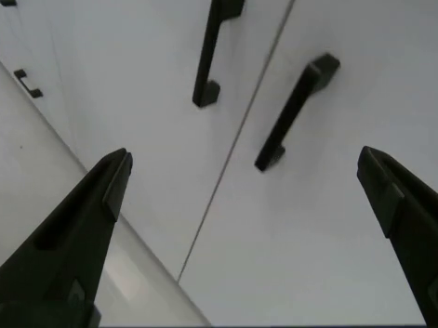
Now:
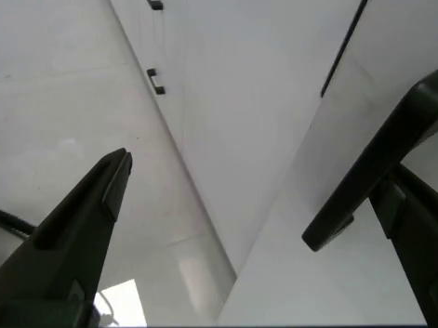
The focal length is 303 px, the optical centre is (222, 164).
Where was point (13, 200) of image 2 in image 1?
out of view
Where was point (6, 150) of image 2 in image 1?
out of view
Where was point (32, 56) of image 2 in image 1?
out of view
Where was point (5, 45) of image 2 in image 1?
out of view
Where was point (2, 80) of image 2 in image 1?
out of view
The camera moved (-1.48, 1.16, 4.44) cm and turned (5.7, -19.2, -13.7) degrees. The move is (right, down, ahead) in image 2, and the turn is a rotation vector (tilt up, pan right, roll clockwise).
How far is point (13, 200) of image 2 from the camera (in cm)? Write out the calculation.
Same point in image 1: out of view, so can't triangulate
Depth by eye ≈ 75.2 cm
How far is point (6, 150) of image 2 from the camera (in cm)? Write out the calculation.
Same point in image 1: out of view, so can't triangulate
Depth by eye ≈ 80.3 cm
